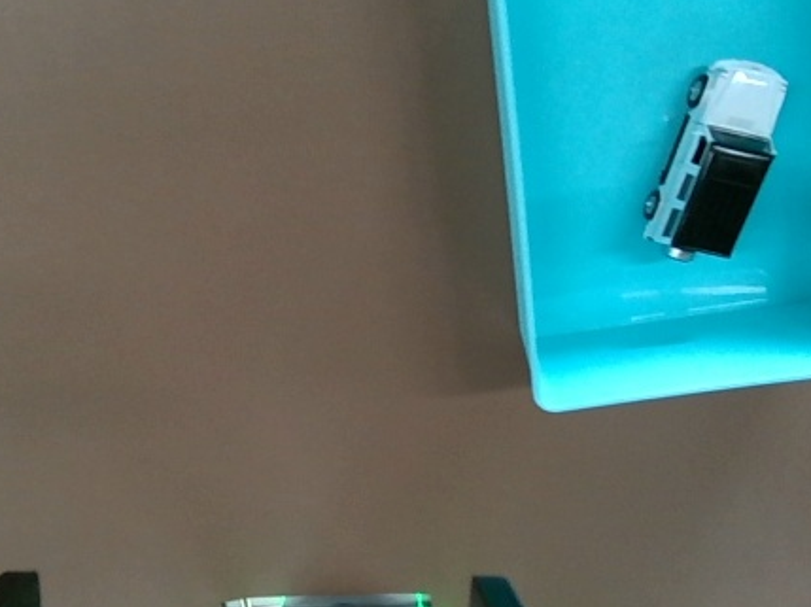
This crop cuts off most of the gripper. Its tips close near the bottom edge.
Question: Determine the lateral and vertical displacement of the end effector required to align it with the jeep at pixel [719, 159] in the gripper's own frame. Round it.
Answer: Aligning the claw with the jeep at pixel [719, 159] in the end effector's frame takes 11 in to the right and 5 in up.

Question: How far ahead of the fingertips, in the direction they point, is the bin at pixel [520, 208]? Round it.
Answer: The bin at pixel [520, 208]: 12 in.

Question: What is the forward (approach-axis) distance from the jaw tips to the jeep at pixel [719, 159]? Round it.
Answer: About 13 in along the axis.

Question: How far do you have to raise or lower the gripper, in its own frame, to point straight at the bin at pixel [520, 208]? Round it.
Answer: In gripper coordinates, the vertical correction needed to align with the bin at pixel [520, 208] is 4 in up.

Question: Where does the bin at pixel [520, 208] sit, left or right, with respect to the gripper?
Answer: It's right for the bin at pixel [520, 208].

